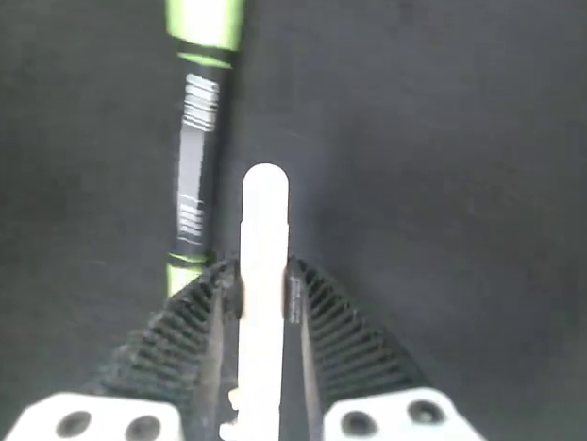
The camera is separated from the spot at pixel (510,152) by 15.0 cm.
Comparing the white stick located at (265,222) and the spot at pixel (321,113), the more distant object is the spot at pixel (321,113).
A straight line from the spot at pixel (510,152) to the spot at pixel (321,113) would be 6.7 cm long.
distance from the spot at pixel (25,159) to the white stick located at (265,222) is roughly 9.4 cm
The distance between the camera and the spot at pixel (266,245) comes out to 12.0 cm.
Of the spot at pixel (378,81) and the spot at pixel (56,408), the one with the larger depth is the spot at pixel (378,81).
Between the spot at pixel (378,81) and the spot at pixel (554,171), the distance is 7.0 cm.
